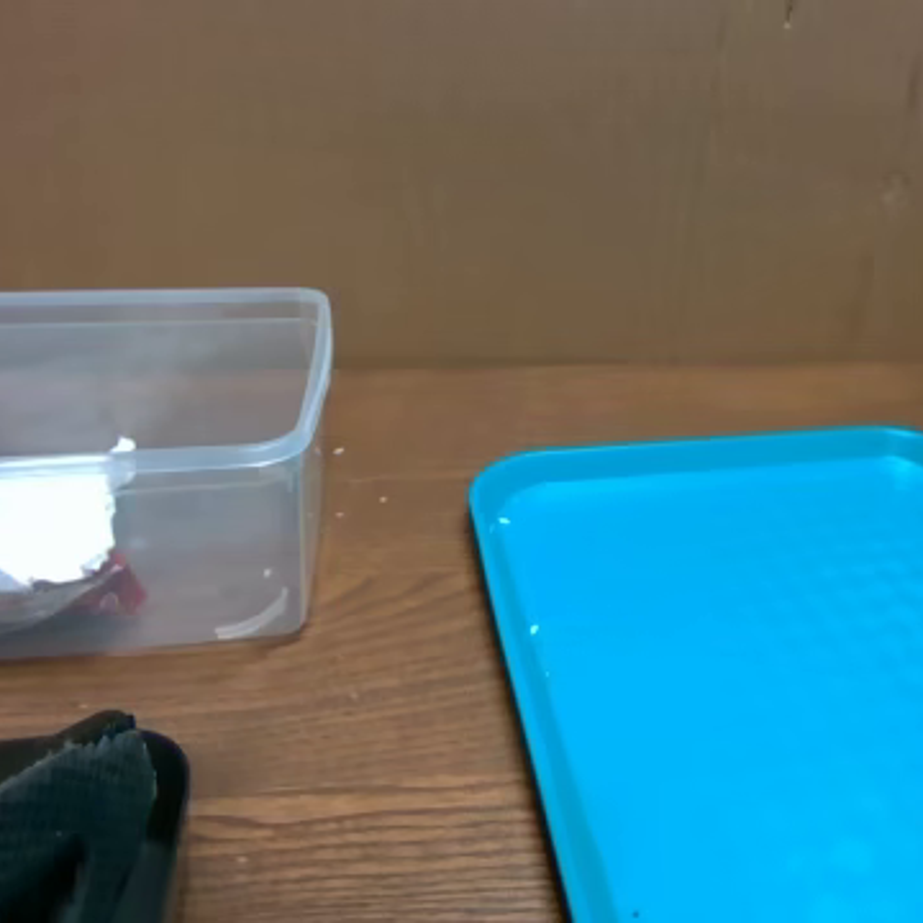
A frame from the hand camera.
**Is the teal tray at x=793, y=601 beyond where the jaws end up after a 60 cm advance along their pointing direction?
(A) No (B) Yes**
A

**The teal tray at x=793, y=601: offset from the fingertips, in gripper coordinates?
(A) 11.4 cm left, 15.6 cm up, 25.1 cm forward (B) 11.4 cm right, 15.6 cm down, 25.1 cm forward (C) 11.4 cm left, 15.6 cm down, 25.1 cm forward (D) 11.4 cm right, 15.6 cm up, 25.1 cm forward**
B

